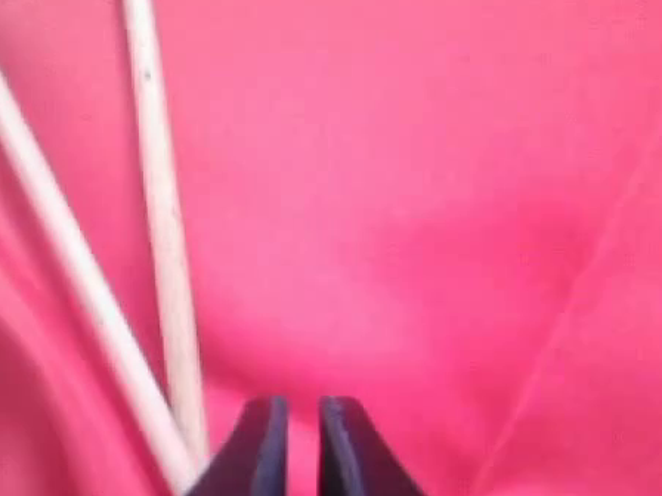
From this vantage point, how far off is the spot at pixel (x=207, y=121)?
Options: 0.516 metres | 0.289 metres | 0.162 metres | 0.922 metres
0.162 metres
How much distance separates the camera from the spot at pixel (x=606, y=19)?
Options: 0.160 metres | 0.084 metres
0.160 metres
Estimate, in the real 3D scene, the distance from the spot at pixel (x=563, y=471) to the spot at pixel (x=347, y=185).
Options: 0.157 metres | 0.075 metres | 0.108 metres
0.075 metres
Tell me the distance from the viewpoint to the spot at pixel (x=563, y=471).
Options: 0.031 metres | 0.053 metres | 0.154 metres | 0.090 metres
0.154 metres
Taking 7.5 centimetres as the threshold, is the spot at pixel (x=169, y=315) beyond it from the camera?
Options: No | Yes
Yes
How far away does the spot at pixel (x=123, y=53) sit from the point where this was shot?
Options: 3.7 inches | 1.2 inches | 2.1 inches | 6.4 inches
6.4 inches
